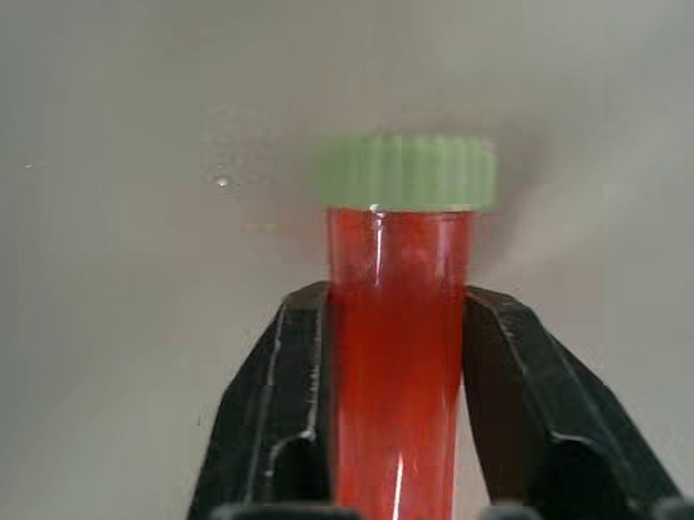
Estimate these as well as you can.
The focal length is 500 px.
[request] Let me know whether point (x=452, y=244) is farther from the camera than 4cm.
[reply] yes
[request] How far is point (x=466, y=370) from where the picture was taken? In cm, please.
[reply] about 9.4cm
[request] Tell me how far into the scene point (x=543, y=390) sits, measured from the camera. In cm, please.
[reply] about 6.4cm
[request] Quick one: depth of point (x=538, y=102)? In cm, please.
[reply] about 10.5cm
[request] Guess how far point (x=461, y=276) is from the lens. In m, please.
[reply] about 0.089m
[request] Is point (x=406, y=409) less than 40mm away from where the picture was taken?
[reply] no
